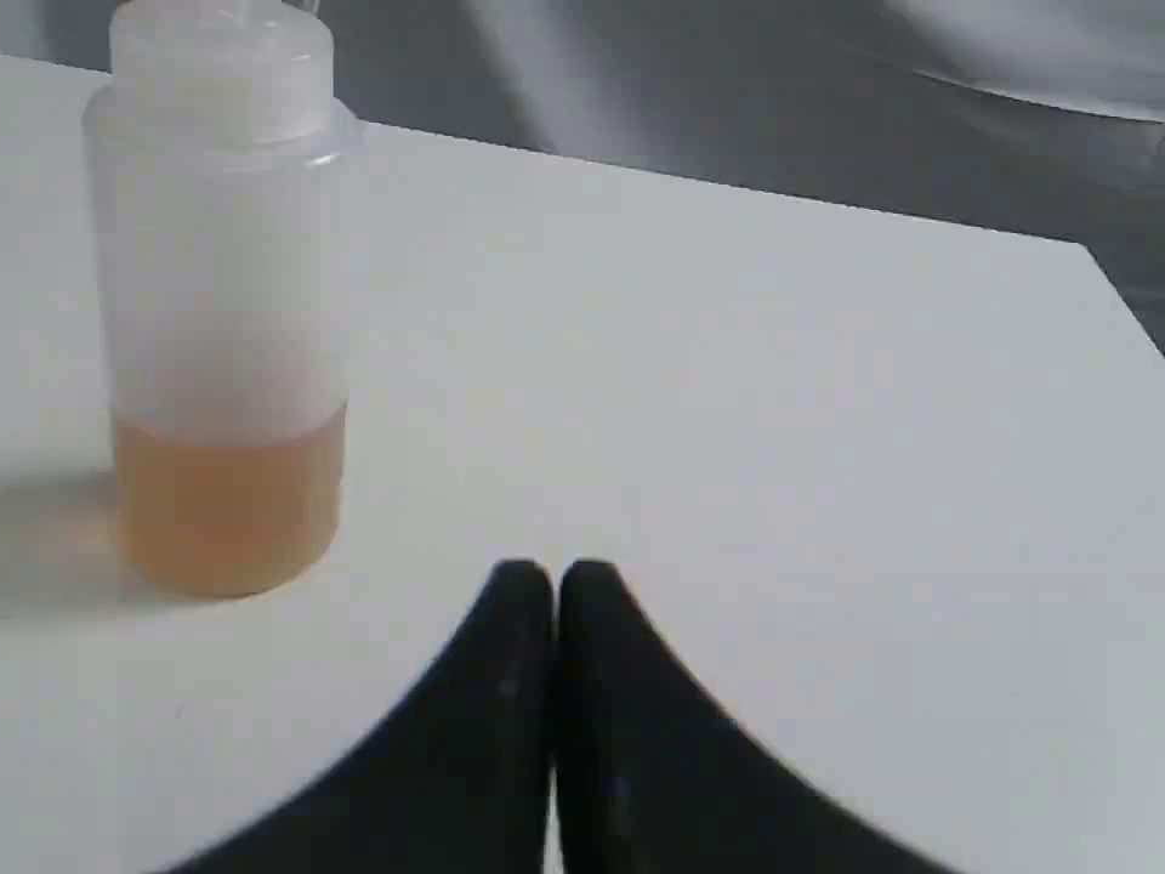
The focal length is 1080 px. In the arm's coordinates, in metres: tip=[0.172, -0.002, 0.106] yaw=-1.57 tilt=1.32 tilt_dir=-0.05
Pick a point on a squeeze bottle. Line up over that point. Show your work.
Squeeze bottle: at (221, 339)
Going straight down, the gripper lands: below the image
Gap right in the image ≈ -0.077 m
Gap up in the image ≈ 0.166 m
Image right, in the arm's axes = (cos(yaw), sin(yaw)) = (cos(-1.57), sin(-1.57)) = (0.001, -1.000)
Image up, in the arm's axes = (-sin(yaw), cos(yaw)) = (1.000, 0.001)
Move = gap right × image right + gap up × image up = -0.077 × (0.001, -1.000) + 0.166 × (1.000, 0.001) = (0.166, 0.077) m
New position = tip + move = (0.172, -0.002) + (0.166, 0.077) = (0.338, 0.075) m
Distance to move = √(0.166² + 0.077²) = 0.183 m
Already lined up (within 0.02 m)? 0.183 ≥ 0.02, so no
